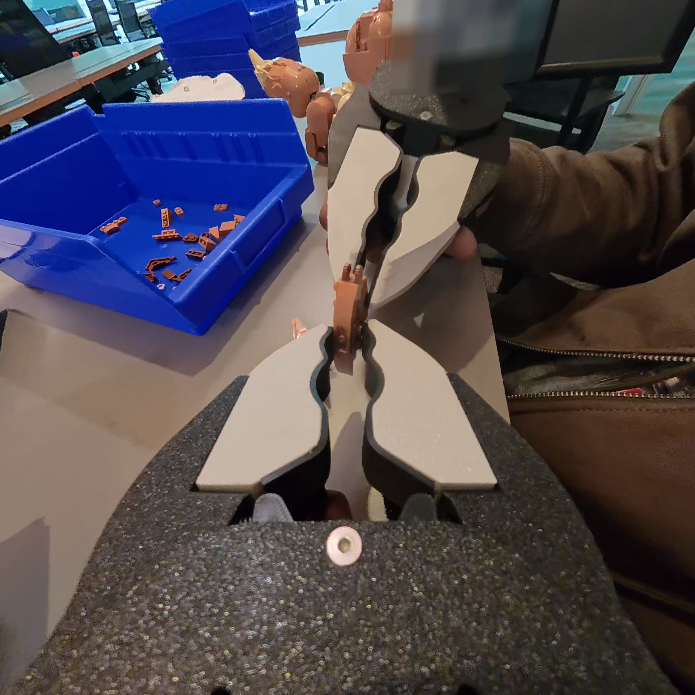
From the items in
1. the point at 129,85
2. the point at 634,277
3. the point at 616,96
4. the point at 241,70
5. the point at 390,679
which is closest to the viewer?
the point at 390,679

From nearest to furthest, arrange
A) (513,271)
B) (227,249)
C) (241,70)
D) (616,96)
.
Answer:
(227,249), (513,271), (241,70), (616,96)

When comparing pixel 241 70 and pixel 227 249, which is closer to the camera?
pixel 227 249

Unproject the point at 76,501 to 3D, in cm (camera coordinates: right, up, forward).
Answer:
(-16.4, -9.3, 17.6)

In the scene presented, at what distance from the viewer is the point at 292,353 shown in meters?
0.105

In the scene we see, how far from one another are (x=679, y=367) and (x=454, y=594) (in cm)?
20.6

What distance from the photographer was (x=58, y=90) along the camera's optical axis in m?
1.516

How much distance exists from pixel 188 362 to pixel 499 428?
22.6 cm

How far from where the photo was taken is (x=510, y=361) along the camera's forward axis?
0.927 ft

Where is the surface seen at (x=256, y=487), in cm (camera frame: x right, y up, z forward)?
(-2.0, -3.0, 6.3)

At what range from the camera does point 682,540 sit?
13.5cm

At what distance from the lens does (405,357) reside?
4.04 inches

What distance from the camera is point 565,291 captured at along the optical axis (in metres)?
0.315

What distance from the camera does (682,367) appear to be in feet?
0.526

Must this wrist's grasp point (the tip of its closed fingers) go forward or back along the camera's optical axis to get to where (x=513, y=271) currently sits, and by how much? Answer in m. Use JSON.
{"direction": "forward", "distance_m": 0.276}

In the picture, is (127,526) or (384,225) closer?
(127,526)

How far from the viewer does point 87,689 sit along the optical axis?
1.44 inches

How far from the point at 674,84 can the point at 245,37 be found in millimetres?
3460

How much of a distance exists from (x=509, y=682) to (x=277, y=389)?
0.073 m

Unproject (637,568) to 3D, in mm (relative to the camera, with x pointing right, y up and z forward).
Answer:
(158, -120, 159)

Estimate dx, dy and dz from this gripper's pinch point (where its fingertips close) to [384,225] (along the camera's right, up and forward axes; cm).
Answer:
(2.4, 6.7, 3.8)

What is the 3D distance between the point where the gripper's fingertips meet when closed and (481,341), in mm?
115

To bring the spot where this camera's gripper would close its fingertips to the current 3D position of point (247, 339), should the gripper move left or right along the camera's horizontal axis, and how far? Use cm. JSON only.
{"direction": "left", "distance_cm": 8.1}

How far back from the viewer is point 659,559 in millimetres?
145

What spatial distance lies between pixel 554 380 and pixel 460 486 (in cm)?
21.9

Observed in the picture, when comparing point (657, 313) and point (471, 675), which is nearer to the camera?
point (471, 675)

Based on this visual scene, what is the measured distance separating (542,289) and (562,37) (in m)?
0.643
